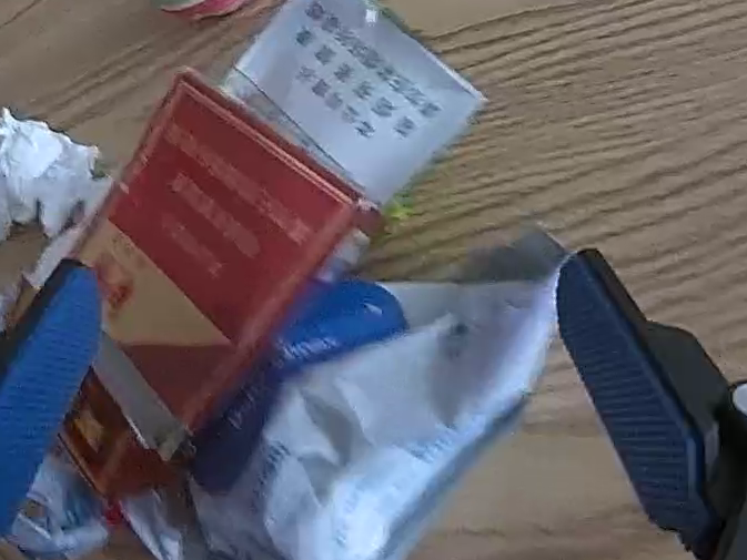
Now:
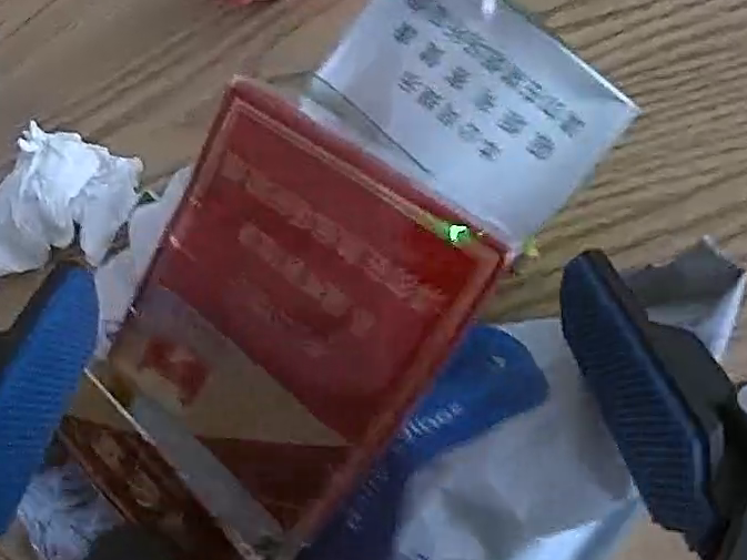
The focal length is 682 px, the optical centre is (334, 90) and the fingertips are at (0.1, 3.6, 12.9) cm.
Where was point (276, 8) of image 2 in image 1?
[225, 23]
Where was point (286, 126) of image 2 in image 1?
[217, 104]
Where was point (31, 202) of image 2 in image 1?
out of view
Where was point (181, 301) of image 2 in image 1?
[120, 232]
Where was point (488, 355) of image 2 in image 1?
[362, 301]
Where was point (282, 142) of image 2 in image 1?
[212, 115]
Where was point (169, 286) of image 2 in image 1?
[113, 221]
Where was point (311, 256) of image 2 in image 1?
[222, 198]
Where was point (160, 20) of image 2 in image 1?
[125, 29]
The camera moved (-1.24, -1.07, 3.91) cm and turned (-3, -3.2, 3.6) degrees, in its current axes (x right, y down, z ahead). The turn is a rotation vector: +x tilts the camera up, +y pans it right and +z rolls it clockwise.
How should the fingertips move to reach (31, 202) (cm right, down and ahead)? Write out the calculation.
Same point in image 1: out of view, so can't triangulate
Depth by eye ≈ 25.8 cm
Right of the camera ≈ -12.5 cm
Down from the camera ≈ 4.6 cm
From the fingertips = (right, down, depth) - fingertips = (-12.5, 4.6, 25.8) - (0.1, 3.6, 12.9) = (-12.6, 1.0, 12.9) cm
Between the fingers? no
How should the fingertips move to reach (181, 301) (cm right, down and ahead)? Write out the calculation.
Same point in image 1: (120, 232)
Lens distortion: small
Corrected for the turn = (120, 232) rotated by (3, 3.2, -3.6) degrees = (171, 205)
Parallax in y = 205 - 301 = -96 px
Pixels from centre = 205 - 90 = 115 px
Depth = (focal length × move down - pixels from centre × move ahead) / parallax = (682 × (-1.07) - 115 × 3.91) / (-96) = (-729.74 - 449.65) / (-96) = -1179.39 / (-96) = 12.3 cm
Right of the camera ≈ -2.9 cm
Down from the camera ≈ 4.0 cm
From the fingertips = (right, down, depth) - fingertips = (-2.9, 4.0, 12.3) - (0.1, 3.6, 12.9) = (-3.0, 0.4, -0.6) cm
Between the fingers? maybe
